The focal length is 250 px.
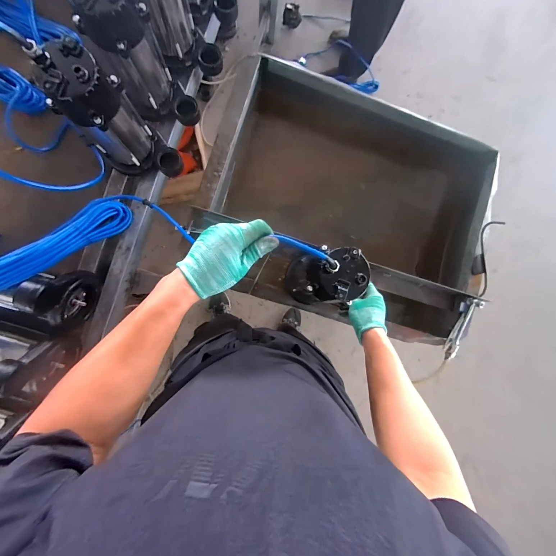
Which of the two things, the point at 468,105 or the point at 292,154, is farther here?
the point at 468,105

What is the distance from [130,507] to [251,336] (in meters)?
0.297

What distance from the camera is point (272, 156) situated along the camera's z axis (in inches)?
30.63

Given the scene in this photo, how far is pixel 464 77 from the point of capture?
4.717ft

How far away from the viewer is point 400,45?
132.3 centimetres

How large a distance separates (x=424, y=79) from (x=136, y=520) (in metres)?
1.931

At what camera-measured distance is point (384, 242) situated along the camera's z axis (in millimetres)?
814

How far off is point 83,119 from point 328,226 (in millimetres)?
647

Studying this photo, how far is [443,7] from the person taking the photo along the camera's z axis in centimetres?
139.4

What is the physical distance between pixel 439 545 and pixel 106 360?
0.340m

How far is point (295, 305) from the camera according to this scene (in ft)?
2.034

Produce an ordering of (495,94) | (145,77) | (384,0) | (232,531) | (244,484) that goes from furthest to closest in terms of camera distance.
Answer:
(495,94), (384,0), (145,77), (244,484), (232,531)

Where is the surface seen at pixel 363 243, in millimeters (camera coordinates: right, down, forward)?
(275, -111, 813)

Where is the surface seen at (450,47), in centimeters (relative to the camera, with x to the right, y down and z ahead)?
(96.0, -128.2, 141.0)

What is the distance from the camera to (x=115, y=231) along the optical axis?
553 mm

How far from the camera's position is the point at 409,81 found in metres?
1.379

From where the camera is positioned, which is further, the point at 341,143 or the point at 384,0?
the point at 384,0

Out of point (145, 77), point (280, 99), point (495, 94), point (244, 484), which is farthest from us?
point (495, 94)

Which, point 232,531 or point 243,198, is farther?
point 243,198

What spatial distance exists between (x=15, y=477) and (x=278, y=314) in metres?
1.200

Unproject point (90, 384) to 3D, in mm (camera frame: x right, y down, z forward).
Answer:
(-208, 118, 281)

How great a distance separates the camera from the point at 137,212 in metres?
0.584

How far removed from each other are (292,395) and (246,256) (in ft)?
0.606
